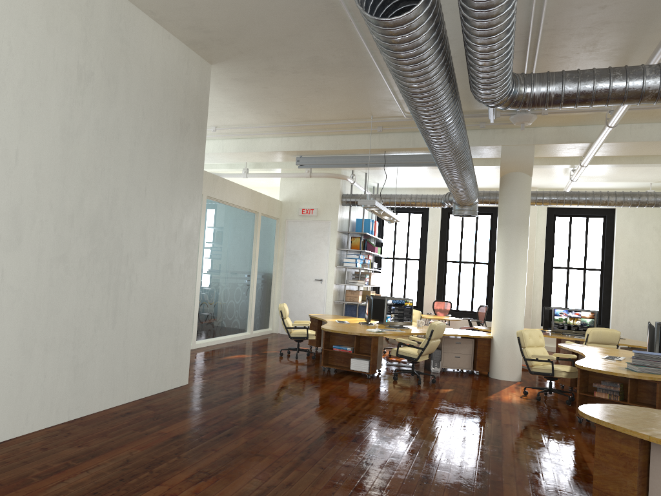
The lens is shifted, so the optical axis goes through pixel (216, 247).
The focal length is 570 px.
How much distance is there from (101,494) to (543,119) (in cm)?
906

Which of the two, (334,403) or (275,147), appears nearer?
(334,403)

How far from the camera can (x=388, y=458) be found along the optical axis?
17.2 feet

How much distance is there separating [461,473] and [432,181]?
12.2 metres

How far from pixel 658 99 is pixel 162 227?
16.7 ft

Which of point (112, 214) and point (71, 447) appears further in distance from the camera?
point (112, 214)

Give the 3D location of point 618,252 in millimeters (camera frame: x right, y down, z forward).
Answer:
(10541, 127, 15013)

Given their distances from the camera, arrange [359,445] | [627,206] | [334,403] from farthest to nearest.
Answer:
[627,206]
[334,403]
[359,445]

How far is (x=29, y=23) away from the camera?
4952mm

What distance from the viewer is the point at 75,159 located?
5570mm

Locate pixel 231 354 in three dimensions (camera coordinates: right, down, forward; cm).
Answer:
(29, 202, 1087)

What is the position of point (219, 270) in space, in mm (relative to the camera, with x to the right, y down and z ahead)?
(64, 476, 12233)

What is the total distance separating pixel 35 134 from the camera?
200 inches

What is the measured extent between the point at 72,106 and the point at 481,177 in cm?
1251

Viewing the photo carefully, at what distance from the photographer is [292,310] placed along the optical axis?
15.0 metres

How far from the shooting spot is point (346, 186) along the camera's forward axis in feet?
49.9

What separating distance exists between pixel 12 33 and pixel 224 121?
6.57 m

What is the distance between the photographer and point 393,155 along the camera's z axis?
1141 centimetres

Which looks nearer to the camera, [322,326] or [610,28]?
[610,28]

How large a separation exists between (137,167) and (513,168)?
7.24m

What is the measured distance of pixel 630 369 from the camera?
702 centimetres

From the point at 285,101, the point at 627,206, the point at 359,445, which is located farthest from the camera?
the point at 627,206

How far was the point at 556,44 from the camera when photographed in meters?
6.54
